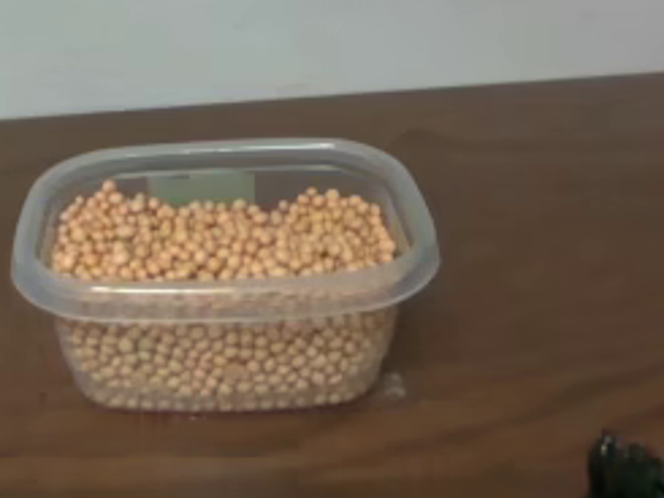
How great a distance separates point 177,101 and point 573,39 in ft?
0.871

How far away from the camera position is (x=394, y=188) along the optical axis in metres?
0.370

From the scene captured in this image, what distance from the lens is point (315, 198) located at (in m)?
0.394

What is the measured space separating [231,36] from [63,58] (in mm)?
113

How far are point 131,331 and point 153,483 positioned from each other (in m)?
0.058

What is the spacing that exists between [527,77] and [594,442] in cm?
34.6

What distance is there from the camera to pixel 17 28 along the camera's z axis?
55.0 centimetres

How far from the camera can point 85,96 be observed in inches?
22.96

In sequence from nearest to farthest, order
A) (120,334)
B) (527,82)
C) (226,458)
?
(120,334) → (226,458) → (527,82)

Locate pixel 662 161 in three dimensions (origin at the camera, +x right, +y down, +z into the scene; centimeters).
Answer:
(18.0, -5.0, 55.4)

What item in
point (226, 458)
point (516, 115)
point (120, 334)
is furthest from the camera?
point (516, 115)

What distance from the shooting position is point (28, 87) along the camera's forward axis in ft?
1.877

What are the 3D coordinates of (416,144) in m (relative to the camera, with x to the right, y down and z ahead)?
(0.047, -0.064, 0.564)

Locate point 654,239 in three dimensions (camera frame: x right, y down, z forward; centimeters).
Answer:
(15.3, -0.5, 48.2)

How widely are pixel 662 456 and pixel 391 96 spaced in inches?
13.33

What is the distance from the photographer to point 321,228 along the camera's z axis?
37.9 centimetres

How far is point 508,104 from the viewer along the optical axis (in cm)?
61.7

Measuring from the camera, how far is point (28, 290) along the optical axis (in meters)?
0.304

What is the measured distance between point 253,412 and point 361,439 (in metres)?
0.043

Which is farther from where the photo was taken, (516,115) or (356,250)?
(516,115)

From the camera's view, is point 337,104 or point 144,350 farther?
point 337,104

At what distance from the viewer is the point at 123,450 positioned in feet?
1.089
